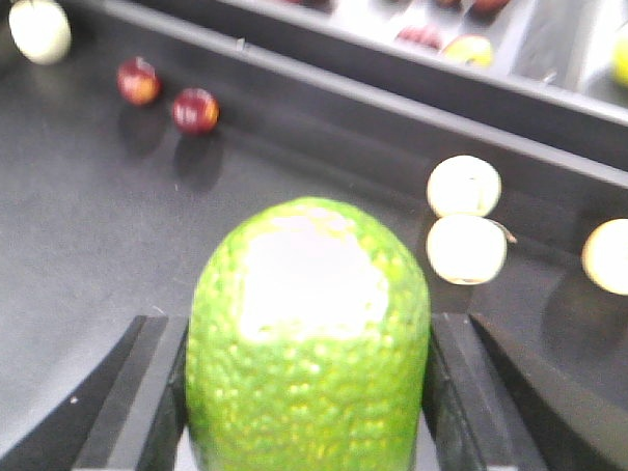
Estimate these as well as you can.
Question: Which is farther from the spot the photo was taken from, the big bumpy green fruit seen at [307, 337] or the spot at [65, 140]?
Answer: The spot at [65, 140].

Question: camera to the spot at [2, 119] distance pls
Measure in cm. Round it. Spell it out.
Answer: Seventy-three centimetres.

Question: What is the true 3D distance from the spot at [113, 241] to the spot at [417, 334] in cm? Round it. Spell it out.
Answer: Fifty-seven centimetres.

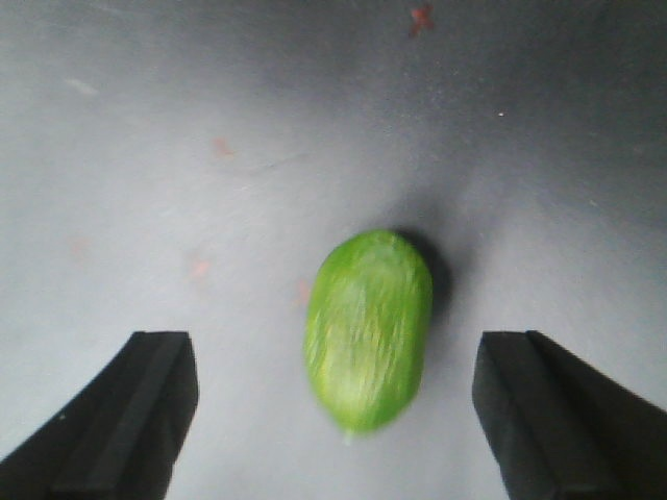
Question: Which is farther from the spot the photo was taken from, the green oval fruit seen at [368, 327] or the dark shelf floor seen at [207, 125]?
Answer: The dark shelf floor.

Question: camera to the spot at [495, 392] distance pls
Measure in cm. Round it. Spell it out.
Answer: Ten centimetres.

Question: What is the true 3D distance from the spot at [43, 442] to the spot at [536, 151] in cm? Round it. Spell it out.
Answer: Twenty-one centimetres.

